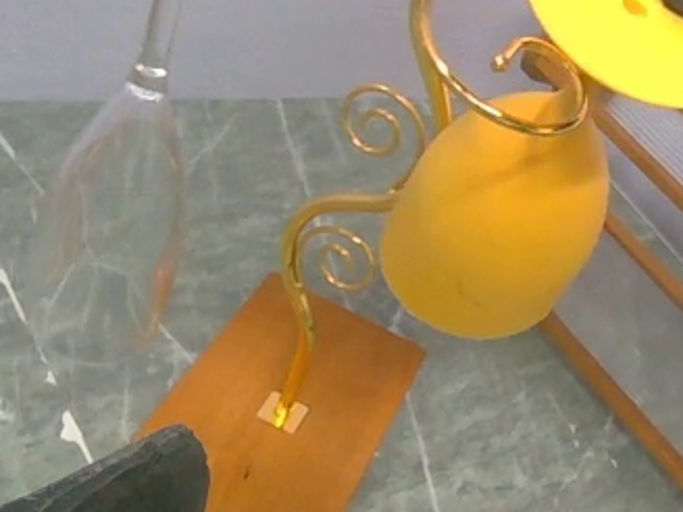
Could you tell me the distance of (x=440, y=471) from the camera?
22.67 inches

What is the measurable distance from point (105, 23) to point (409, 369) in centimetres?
33.8

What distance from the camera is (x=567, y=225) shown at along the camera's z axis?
0.331 metres

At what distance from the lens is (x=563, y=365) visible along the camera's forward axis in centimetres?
68.9

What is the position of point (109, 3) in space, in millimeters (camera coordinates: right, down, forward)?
(-160, -178, 695)

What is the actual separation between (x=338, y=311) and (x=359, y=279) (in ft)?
0.197

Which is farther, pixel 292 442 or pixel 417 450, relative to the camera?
pixel 417 450

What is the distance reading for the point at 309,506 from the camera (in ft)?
1.652

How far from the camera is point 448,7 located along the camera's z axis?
2.802 feet

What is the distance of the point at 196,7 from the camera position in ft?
2.393

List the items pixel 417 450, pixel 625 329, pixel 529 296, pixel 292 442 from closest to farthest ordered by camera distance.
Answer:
pixel 529 296
pixel 292 442
pixel 417 450
pixel 625 329

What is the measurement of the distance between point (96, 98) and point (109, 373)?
27.1cm

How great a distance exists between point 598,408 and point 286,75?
39.4cm

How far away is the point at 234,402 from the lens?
1.773ft

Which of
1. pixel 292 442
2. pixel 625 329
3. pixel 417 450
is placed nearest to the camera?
pixel 292 442

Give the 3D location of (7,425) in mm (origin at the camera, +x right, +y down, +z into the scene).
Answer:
(-176, 92, 511)

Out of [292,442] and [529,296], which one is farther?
[292,442]

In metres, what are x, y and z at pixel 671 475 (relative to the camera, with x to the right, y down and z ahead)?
(0.245, 0.163, 0.629)

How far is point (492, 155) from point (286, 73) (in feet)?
1.703

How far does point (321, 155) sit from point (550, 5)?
546 millimetres

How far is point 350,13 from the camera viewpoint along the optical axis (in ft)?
2.639

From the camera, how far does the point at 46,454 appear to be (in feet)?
1.657
